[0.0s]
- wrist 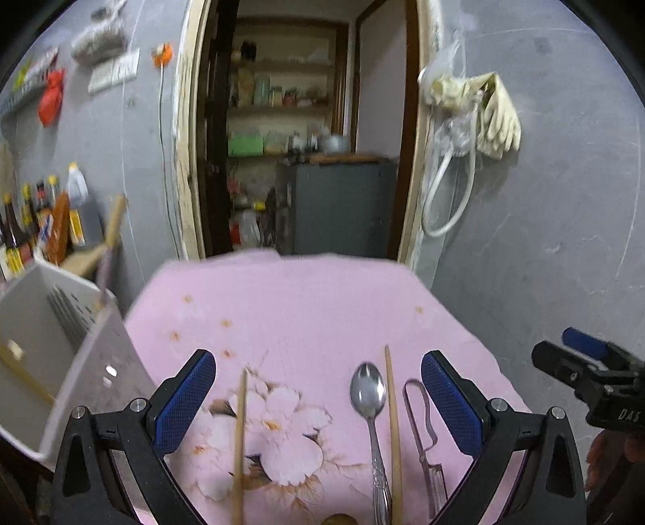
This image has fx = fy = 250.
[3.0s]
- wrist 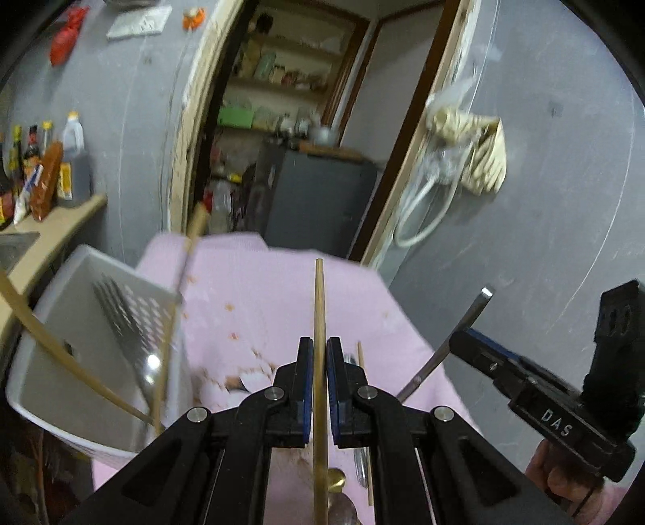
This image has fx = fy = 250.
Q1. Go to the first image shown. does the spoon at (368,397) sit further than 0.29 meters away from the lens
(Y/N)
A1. N.

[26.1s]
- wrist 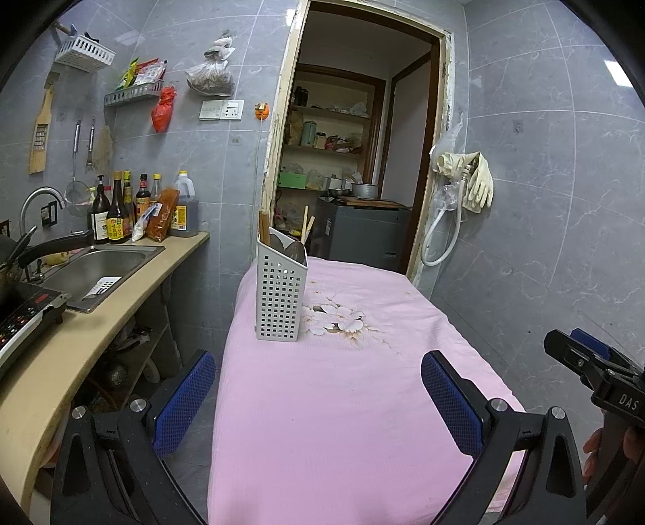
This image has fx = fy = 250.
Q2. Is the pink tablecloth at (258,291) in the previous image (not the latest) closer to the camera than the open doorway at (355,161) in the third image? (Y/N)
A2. Y.

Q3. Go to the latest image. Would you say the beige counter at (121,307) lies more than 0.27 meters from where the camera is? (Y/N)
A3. Y.

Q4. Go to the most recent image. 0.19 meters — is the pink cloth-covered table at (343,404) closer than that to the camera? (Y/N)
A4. N.

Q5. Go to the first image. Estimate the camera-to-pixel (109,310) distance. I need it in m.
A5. Around 0.107 meters.

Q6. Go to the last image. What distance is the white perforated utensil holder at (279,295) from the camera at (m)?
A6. Around 0.372 meters.

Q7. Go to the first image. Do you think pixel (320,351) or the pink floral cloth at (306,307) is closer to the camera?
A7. Pixel (320,351).

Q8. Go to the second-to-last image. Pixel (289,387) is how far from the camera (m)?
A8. Around 0.087 meters.

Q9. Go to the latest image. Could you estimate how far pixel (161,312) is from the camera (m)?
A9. Around 0.883 meters.

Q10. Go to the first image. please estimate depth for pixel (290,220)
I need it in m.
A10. Around 1.129 meters.

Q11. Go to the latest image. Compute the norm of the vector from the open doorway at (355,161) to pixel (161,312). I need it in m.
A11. Around 2.044 meters.

